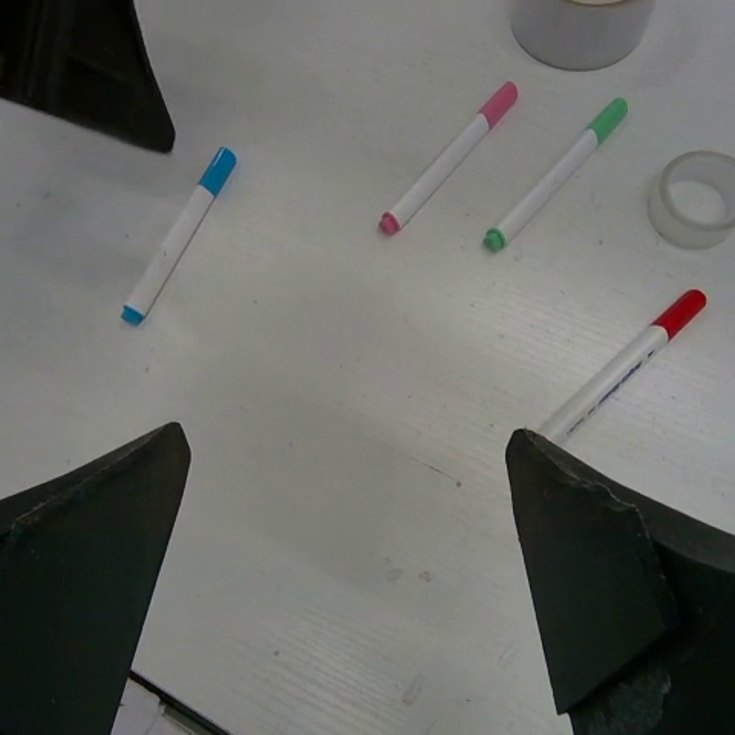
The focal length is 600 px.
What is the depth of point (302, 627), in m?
0.293
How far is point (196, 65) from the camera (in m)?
0.401
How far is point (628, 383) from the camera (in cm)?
31.1
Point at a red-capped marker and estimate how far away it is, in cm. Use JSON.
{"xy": [627, 363], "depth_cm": 30.7}
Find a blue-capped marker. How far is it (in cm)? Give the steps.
Location: (153, 279)
Edge pixels: (129, 321), (230, 152)
Apparent size = √((230 - 129)² + (321 - 152)²) = 197 px
Physical size ≈ 12.2 cm
Distance from the camera = focal length · physical size / apparent size = 600 · 12.2 / 197 = 37.2 cm
